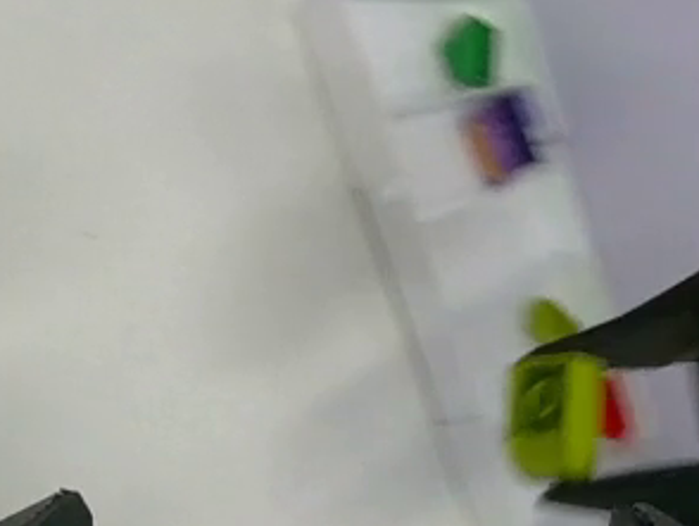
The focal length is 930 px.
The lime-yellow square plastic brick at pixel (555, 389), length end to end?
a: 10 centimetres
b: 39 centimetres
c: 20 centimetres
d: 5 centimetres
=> d: 5 centimetres
